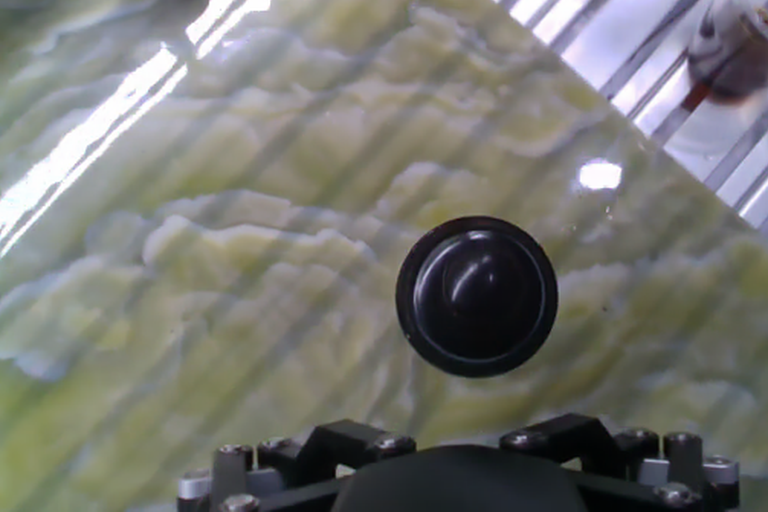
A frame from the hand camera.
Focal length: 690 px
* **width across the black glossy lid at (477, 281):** 0.063 m
